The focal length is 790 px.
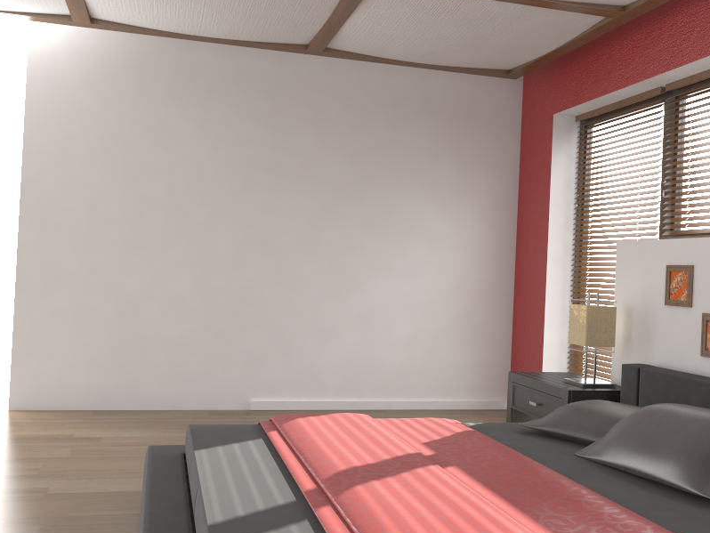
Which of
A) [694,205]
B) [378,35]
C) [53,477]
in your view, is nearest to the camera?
[53,477]

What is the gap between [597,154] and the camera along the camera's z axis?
521 centimetres

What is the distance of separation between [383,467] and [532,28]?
282 cm

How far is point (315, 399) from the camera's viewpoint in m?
5.46

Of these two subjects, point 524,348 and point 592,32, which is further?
point 524,348

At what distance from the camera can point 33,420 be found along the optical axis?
473cm

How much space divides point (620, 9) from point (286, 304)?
9.19ft

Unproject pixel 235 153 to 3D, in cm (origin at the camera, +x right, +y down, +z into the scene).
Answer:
(-80, -76, 533)

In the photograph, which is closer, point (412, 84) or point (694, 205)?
point (694, 205)

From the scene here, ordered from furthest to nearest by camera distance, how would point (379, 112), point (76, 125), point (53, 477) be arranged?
point (379, 112), point (76, 125), point (53, 477)

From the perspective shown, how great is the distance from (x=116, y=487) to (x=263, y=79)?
298 cm

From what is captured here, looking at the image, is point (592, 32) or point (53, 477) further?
point (592, 32)

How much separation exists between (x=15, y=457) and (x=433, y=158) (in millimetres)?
3313

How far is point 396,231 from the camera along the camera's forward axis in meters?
5.60

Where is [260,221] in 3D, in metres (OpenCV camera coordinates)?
(-0.64, -0.31, 5.37)

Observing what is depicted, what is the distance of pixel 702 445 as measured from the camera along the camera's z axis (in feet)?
8.11

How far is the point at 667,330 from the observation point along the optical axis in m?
3.86

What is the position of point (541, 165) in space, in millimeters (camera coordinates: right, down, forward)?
(1306, -711, 5482)

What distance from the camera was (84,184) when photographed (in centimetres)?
510

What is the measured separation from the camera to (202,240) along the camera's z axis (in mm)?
5280

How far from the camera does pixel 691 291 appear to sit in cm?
369

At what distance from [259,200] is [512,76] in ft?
6.36

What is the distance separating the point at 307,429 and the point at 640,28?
9.82 ft
